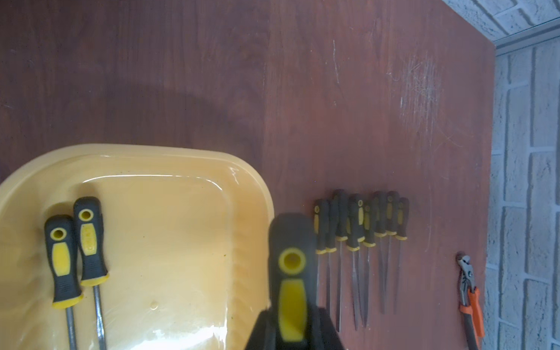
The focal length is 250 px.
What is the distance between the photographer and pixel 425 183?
1.405 feet

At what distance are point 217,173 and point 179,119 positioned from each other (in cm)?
5.8

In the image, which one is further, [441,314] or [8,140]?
[441,314]

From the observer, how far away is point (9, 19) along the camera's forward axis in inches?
7.24

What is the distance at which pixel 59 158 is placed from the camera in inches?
5.74

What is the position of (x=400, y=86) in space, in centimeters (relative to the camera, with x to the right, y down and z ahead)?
(19.4, -13.3, 39.2)

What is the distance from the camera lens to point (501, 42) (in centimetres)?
58.1

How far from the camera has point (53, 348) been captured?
19.5cm

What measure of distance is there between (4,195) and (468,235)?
0.670 m

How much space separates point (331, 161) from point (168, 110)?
0.194 metres

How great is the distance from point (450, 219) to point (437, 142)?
0.147 m

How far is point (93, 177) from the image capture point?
204 millimetres

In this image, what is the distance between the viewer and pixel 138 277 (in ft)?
0.729

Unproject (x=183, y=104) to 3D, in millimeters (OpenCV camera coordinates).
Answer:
(-87, -60, 237)

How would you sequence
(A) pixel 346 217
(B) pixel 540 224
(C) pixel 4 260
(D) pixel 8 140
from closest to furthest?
(C) pixel 4 260 < (D) pixel 8 140 < (A) pixel 346 217 < (B) pixel 540 224

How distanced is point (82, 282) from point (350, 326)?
0.310m

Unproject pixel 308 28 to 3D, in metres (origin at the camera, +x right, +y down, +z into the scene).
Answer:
(0.035, -0.166, 0.303)

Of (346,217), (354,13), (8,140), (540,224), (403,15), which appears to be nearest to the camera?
(8,140)

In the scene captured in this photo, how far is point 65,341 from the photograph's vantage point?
199 millimetres

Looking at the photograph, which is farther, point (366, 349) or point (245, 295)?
point (366, 349)

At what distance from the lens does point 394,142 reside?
1.264 ft

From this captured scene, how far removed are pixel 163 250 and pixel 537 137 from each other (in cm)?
76.3

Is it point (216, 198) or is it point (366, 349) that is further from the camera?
point (366, 349)
